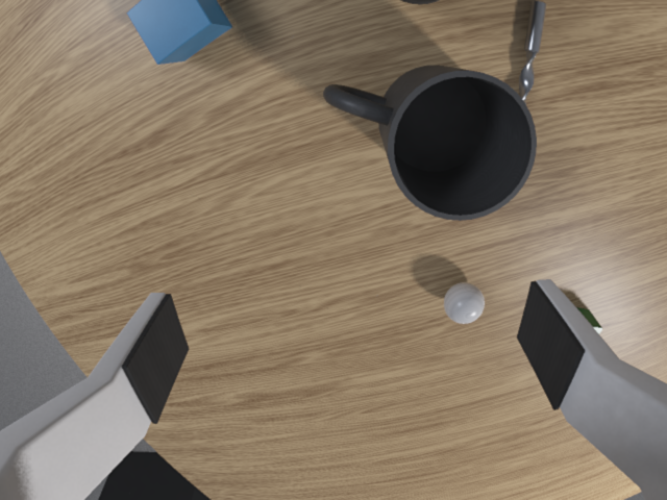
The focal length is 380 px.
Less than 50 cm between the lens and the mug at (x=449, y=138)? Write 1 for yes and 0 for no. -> 1
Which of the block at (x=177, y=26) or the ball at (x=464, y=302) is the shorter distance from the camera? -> It looks like the block is nearer.
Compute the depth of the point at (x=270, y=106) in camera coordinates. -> That's 24.7 cm.
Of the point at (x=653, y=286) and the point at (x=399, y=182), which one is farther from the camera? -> It's the point at (x=653, y=286).
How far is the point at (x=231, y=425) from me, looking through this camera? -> It's about 42.5 cm away.
